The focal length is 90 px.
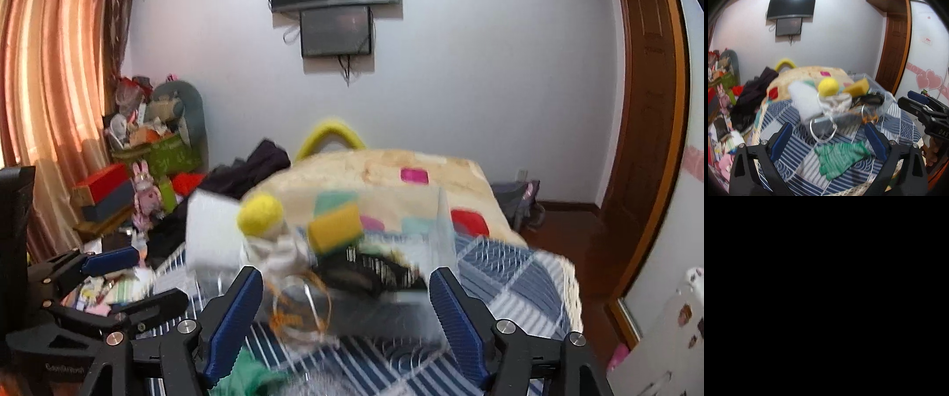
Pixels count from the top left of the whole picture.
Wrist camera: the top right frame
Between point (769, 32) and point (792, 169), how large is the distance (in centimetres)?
162.7

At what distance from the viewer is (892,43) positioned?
1.477m

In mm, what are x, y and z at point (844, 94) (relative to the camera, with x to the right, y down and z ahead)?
(34, -7, 206)

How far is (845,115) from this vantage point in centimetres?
19.2

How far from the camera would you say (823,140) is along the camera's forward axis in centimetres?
21.1

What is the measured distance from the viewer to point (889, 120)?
10.39 inches

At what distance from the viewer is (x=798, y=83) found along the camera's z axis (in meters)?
0.184

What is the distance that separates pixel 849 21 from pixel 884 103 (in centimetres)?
179.6

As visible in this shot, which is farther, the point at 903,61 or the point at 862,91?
the point at 903,61

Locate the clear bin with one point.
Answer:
[881,96]

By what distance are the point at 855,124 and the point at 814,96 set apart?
138 mm

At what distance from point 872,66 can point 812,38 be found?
1620 millimetres

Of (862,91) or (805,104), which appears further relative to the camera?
(862,91)

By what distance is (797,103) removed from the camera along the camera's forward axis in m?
0.171

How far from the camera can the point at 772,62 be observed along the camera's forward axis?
123.6 centimetres

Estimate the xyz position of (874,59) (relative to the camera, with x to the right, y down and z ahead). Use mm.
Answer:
(1163, -961, 1993)

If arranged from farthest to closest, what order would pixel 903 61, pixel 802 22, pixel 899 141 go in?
pixel 802 22, pixel 903 61, pixel 899 141

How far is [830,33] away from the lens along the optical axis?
1.327 metres
